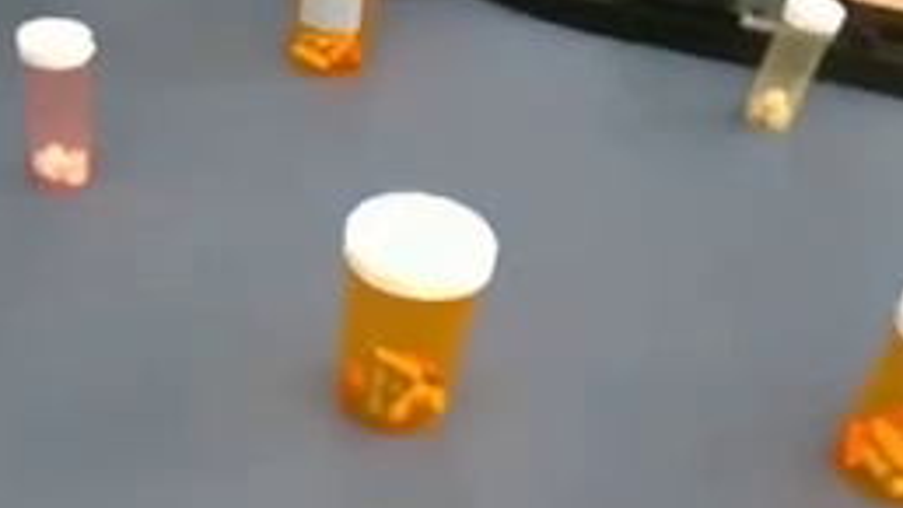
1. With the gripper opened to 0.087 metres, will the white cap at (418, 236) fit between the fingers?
yes
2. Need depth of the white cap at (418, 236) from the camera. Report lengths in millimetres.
approximately 340 millimetres
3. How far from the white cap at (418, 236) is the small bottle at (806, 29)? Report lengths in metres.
approximately 0.283 metres
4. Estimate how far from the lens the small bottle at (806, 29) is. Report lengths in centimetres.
approximately 51.5 centimetres
